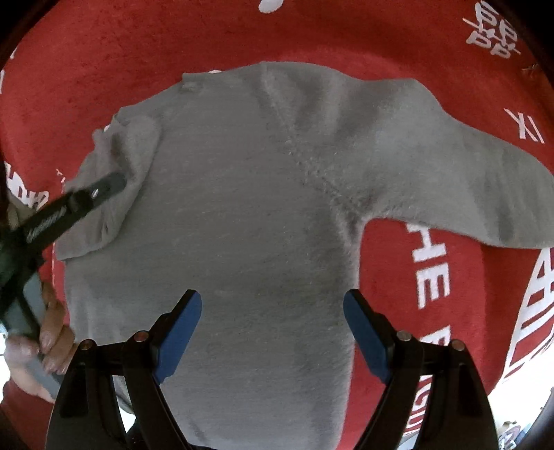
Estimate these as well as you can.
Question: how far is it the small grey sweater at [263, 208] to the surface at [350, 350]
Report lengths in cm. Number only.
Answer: 11.2

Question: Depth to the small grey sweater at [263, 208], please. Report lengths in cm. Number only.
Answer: 14.4

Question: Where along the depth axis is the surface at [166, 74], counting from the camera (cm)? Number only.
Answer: 22.9

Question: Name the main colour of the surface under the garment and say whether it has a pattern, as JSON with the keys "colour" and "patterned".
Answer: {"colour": "red", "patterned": true}

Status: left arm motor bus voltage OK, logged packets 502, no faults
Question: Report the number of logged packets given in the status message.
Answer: The status message gives 502 logged packets.

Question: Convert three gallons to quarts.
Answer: 12 quarts

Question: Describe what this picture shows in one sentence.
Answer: A grey long-sleeved garment lies on a red and white patterned cloth, with one sleeve folded in, while black gripper fingers reach in from the left and the bottom.

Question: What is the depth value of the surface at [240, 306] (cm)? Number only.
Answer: 13.9

